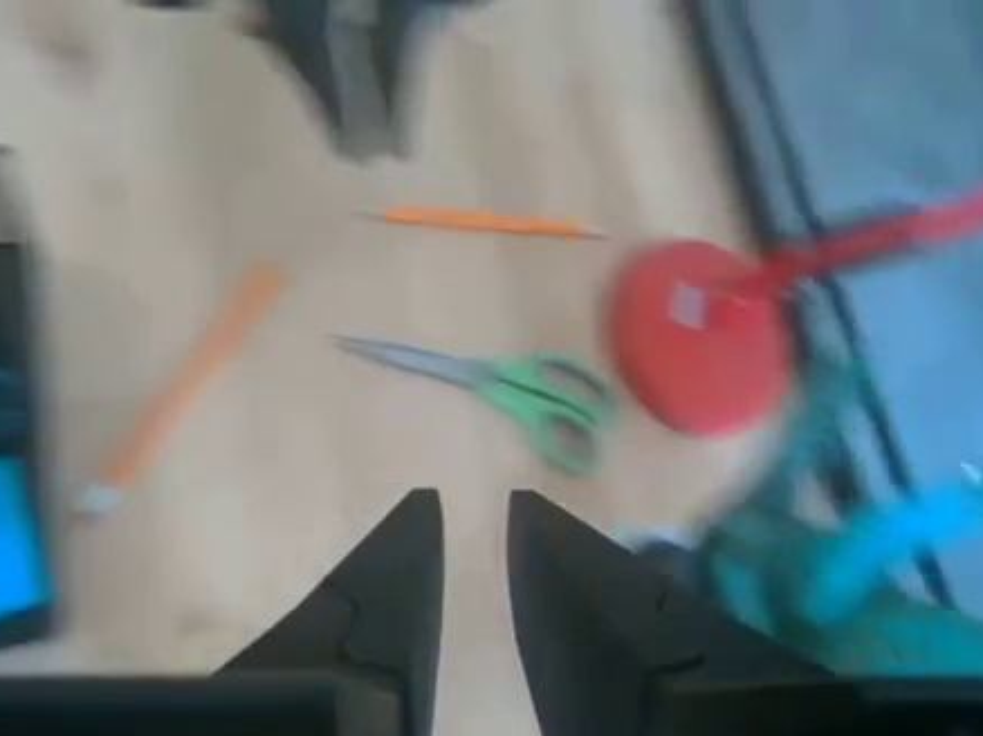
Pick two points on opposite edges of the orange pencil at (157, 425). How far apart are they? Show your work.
True span ≈ 17.6 cm
Endpoints: (89, 516), (276, 267)
Span in pixels = sqrt((276 - 89)^2 + (516 - 267)^2) = 311 px
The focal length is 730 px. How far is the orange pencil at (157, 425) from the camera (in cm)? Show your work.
Depth = focal length * true span / span in pixels = 730 * 17.6 / 311 = 41.3 cm
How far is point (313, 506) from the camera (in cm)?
41.1
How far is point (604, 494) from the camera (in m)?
0.483
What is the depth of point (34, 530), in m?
0.353
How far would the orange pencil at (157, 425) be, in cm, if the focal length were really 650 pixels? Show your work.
Depth = focal length * true span / span in pixels = 650 * 17.6 / 311 = 36.8 cm
